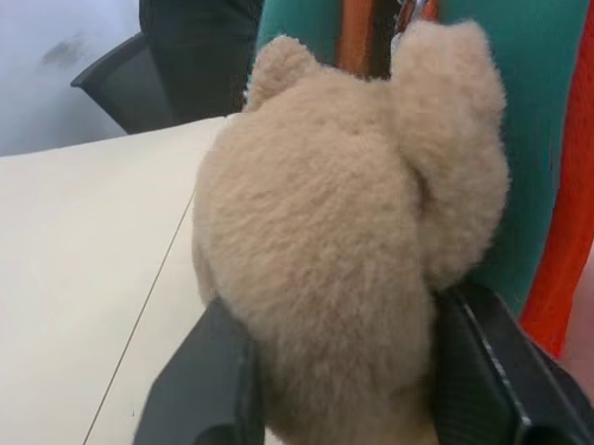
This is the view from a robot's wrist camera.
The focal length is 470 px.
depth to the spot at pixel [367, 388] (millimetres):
72
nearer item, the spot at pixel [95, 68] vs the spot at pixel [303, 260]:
spot at pixel [303, 260]
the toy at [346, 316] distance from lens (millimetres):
69
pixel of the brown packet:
No brown packet in this image
